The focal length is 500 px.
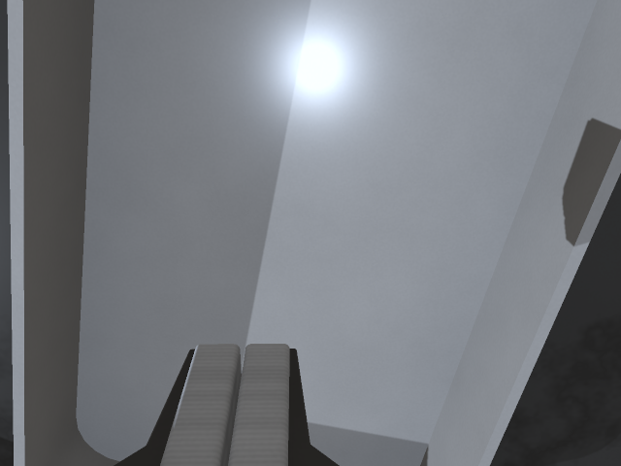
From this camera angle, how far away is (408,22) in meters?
0.136

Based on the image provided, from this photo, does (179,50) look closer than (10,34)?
No

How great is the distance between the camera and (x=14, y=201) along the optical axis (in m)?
0.120

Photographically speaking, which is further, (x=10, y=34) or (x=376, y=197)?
(x=376, y=197)

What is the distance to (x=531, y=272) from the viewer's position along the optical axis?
13.9 cm

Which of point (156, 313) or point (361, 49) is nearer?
point (361, 49)

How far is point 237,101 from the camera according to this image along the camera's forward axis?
0.473ft

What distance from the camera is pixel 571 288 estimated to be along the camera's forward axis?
0.550 feet

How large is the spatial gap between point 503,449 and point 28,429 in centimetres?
16.6

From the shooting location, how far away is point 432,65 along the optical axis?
0.458 feet

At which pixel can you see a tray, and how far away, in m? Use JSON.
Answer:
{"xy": [301, 209], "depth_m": 0.156}

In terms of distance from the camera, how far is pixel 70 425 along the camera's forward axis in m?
0.183

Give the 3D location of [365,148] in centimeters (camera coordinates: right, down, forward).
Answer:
(1.6, -2.5, 14.9)

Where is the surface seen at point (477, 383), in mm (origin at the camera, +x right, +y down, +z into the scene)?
(53, 47, 158)

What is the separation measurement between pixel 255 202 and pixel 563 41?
0.320 ft

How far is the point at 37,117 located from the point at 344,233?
90 mm

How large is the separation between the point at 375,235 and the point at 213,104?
63 mm

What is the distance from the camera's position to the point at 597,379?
181mm
